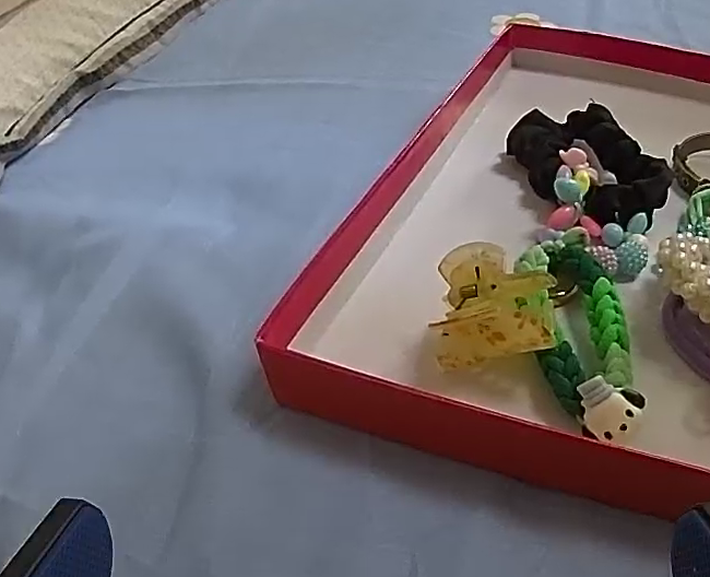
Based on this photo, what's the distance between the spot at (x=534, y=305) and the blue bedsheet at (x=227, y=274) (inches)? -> ~5.1 inches
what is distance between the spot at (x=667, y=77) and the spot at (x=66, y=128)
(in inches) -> ~14.9 inches
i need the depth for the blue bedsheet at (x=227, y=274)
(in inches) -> ~10.9 inches
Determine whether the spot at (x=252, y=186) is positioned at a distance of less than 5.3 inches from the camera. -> no
